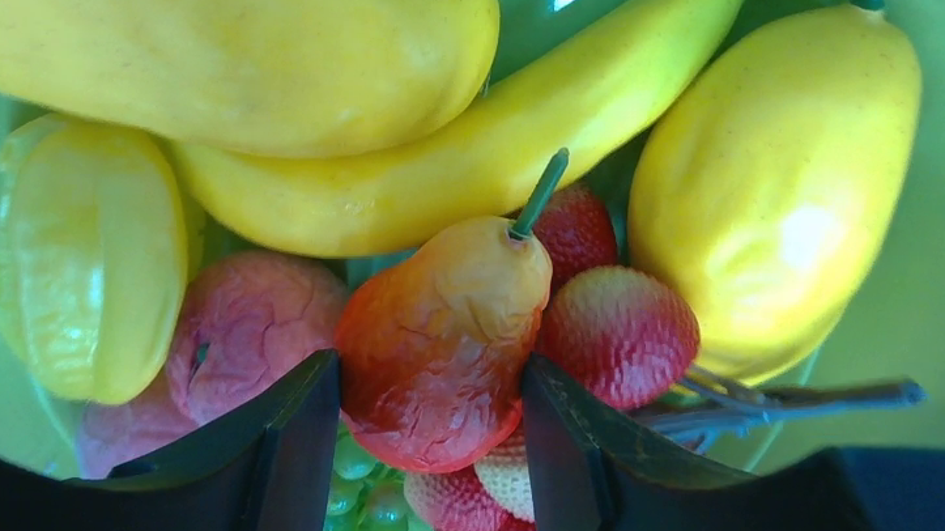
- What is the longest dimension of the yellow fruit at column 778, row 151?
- around 9.1 cm
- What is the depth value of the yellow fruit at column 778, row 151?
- Approximately 12.2 cm.
